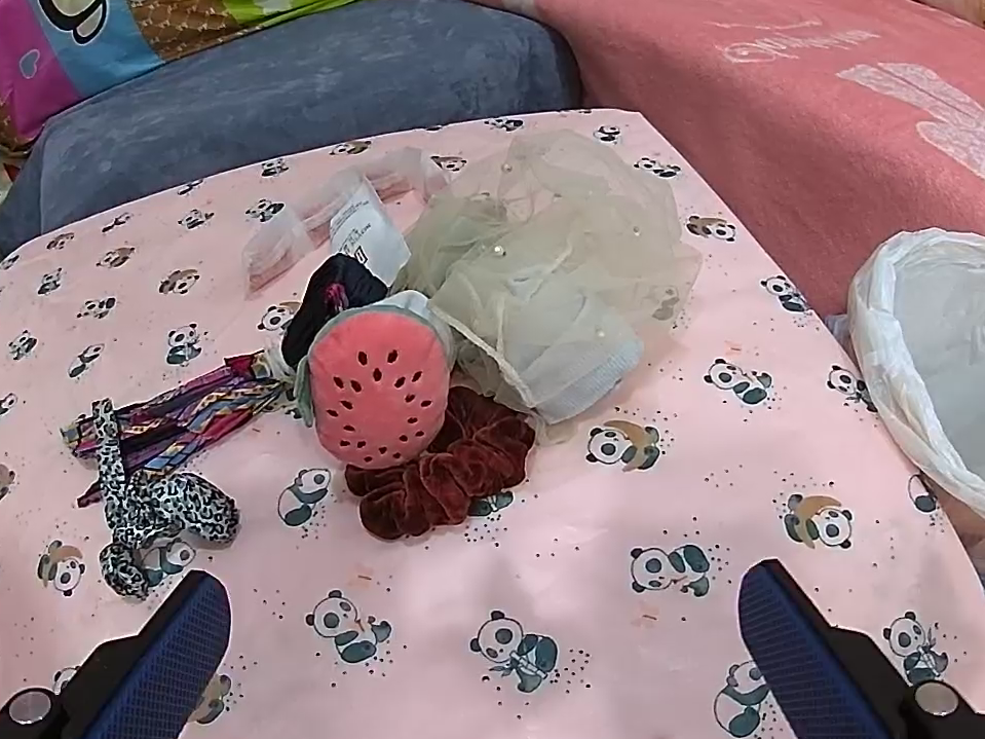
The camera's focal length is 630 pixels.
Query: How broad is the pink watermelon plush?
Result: 5.7 cm
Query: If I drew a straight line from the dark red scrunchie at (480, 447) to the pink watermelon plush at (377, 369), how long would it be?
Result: 6.2 cm
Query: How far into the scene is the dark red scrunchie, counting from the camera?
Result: 27.5 cm
